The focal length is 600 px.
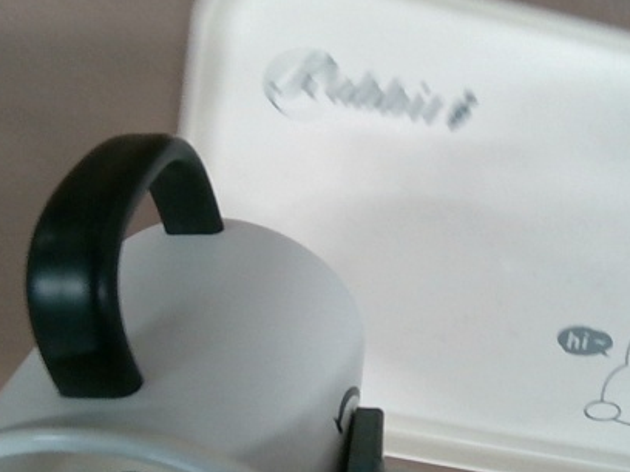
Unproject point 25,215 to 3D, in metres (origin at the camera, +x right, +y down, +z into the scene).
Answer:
(-0.131, -0.010, 0.287)

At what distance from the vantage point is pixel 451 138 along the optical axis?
9.99 inches

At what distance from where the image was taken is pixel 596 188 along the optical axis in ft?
0.84

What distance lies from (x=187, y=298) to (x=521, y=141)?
0.562ft

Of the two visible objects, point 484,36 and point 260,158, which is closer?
point 484,36

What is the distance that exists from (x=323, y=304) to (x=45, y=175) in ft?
0.58

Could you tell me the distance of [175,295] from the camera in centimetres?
14.1

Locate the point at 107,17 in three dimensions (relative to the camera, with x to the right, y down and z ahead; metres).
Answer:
(-0.084, -0.089, 0.253)

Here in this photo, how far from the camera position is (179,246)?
0.16 metres

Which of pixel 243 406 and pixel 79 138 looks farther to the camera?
pixel 79 138

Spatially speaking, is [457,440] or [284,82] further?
[457,440]

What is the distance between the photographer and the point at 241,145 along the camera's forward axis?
0.863 feet

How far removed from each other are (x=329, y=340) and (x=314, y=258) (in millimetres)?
29

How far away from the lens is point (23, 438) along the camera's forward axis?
11.2 centimetres

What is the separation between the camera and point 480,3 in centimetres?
23.5

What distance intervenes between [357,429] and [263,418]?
0.121ft

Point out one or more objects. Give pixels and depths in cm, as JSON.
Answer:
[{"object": "cup", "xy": [173, 377], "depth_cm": 12.0}]

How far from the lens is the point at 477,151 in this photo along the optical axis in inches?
10.04
